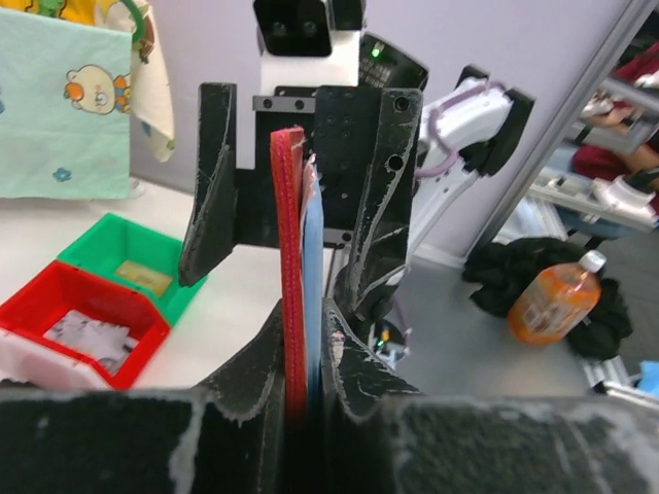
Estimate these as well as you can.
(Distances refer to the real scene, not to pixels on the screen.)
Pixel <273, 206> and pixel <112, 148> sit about 524 mm from each other.
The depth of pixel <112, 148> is 684 mm.
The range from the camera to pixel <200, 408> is 33 mm.
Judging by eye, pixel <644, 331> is 2478 mm from the camera.
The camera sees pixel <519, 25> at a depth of 701 mm.
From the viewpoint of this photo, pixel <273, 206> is 278 mm away.
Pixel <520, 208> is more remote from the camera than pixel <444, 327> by 428 mm.
